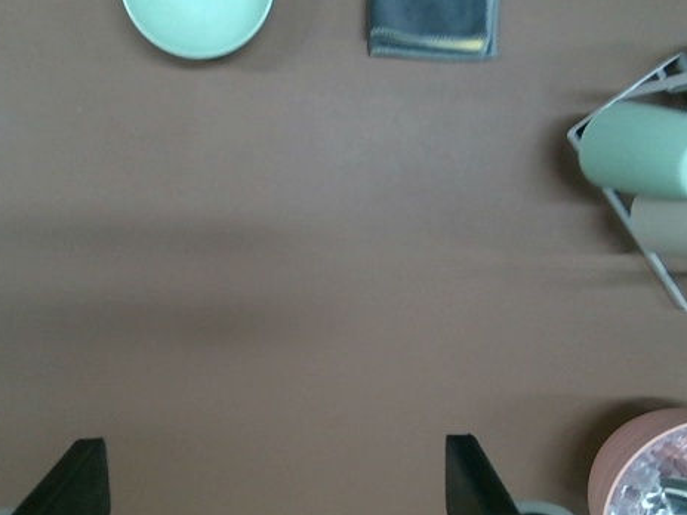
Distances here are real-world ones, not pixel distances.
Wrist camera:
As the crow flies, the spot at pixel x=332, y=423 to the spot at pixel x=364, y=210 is two hundred twenty-five millimetres.
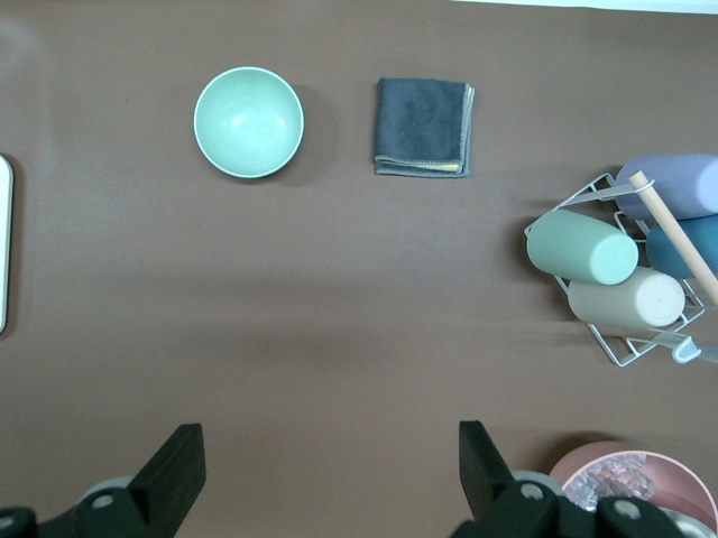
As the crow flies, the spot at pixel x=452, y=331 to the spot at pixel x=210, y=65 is four hundred eighty-nine millimetres.
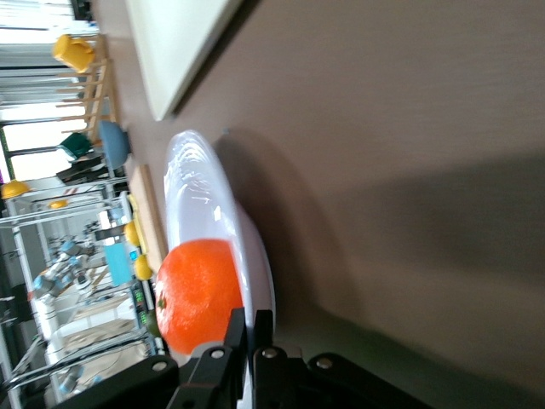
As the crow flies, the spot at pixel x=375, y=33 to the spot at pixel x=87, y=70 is one thousand eight millimetres.
